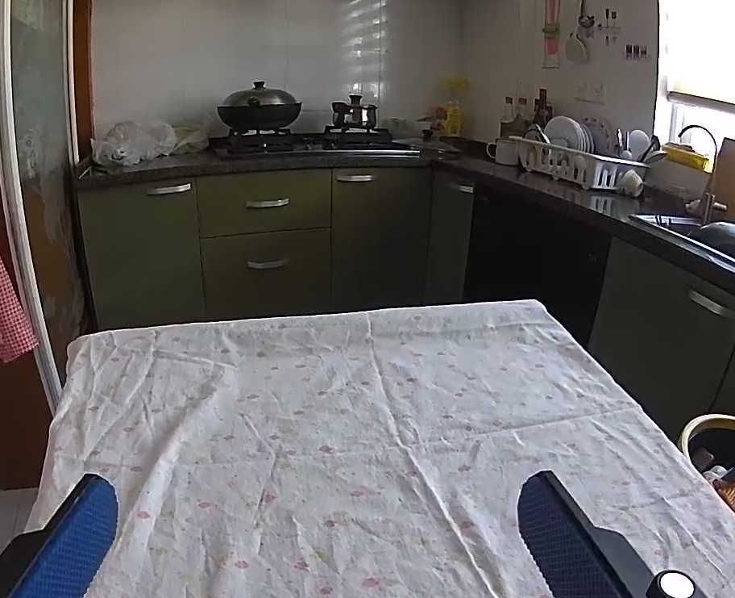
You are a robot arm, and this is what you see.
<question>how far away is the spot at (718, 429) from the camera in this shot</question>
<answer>1.8 feet</answer>
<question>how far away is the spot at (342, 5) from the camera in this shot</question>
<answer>6.4 feet</answer>
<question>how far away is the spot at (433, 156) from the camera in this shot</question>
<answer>5.9 feet</answer>
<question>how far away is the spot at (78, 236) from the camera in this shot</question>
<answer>4.9 feet</answer>
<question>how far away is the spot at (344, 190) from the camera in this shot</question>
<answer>5.7 feet</answer>
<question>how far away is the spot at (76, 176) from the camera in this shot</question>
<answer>4.5 feet</answer>
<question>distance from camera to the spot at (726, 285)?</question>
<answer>2.6 feet</answer>
